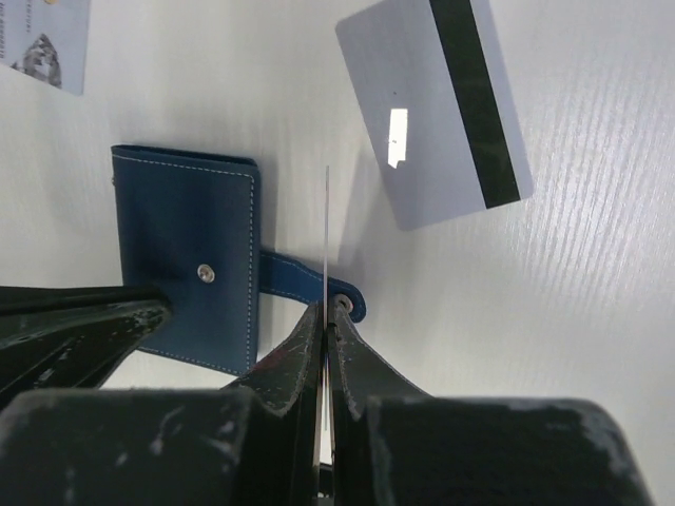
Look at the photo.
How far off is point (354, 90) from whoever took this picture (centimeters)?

The depth is 16 centimeters.

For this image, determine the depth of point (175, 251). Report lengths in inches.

Estimated at 8 inches.

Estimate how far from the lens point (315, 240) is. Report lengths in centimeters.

19 centimeters.

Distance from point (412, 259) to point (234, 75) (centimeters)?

That's roughly 11 centimeters.

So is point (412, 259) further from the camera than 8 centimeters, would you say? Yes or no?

yes

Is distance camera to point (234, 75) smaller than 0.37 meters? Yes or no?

yes

